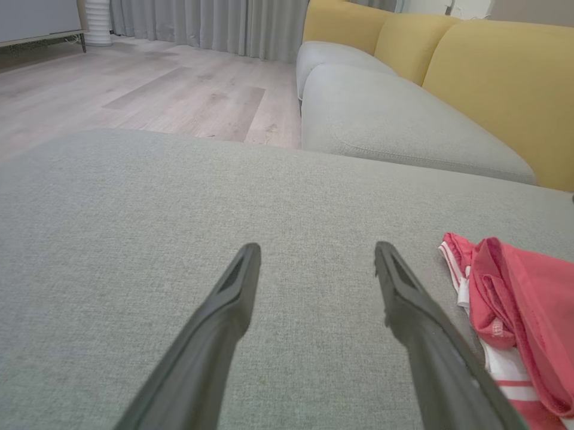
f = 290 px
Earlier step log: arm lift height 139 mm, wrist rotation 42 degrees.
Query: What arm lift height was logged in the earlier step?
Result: 139 mm
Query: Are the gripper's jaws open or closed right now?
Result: Open
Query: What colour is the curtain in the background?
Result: Grey
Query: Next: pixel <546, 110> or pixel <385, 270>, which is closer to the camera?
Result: Pixel <385, 270>
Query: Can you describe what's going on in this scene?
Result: Two dark gripper fingers reach over a broad grey upholstered surface, with a folded piece of red and white fabric lying to the right. Behind it are more grey cushions with yellow backs. Farther away there is a pale wood-look floor and a grey curtain.
